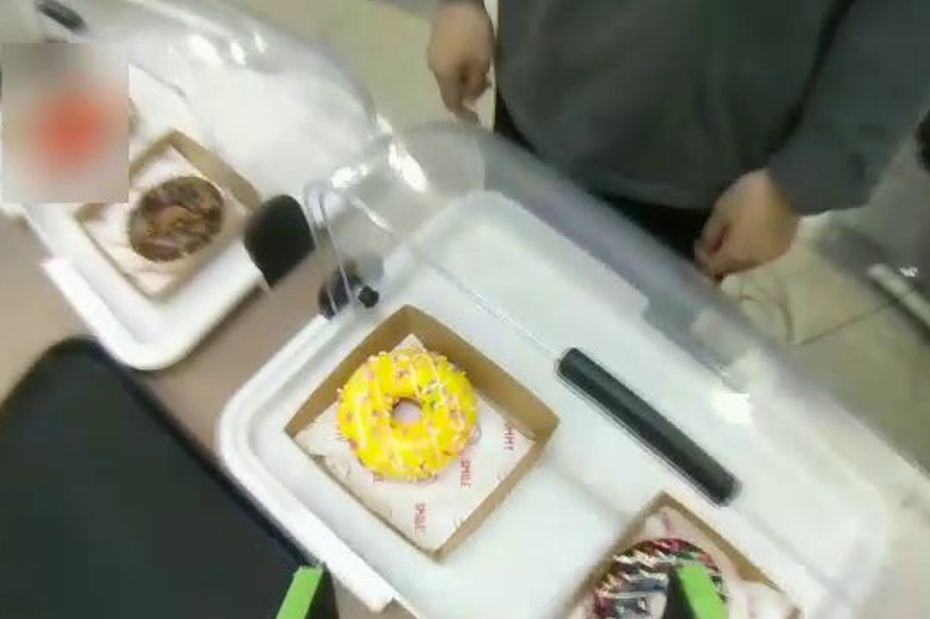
[request] How much is the width of the yellow donut?
1: 9 centimetres
2: 5 centimetres
3: 33 centimetres
4: 17 centimetres
[reply] 1
[request] Estimate the distance from the camera to the black tray near x=105, y=561.
1: 40 centimetres
2: 9 centimetres
3: 19 centimetres
4: 81 centimetres
[reply] 1
[request] What's the distance from my viewpoint to the white tray near x=492, y=597?
1: 336 centimetres
2: 81 centimetres
3: 165 centimetres
4: 40 centimetres
[reply] 4
